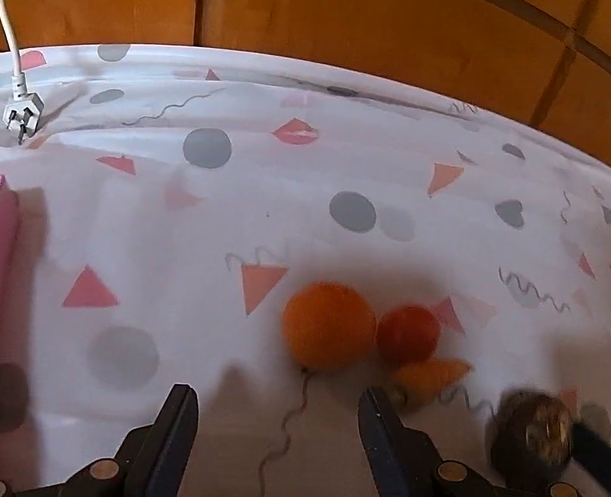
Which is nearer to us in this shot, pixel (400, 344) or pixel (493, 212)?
pixel (400, 344)
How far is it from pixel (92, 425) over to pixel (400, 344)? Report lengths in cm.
12.9
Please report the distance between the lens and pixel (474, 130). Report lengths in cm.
36.2
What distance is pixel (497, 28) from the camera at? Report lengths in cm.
32.5
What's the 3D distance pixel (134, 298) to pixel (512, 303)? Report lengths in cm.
21.7
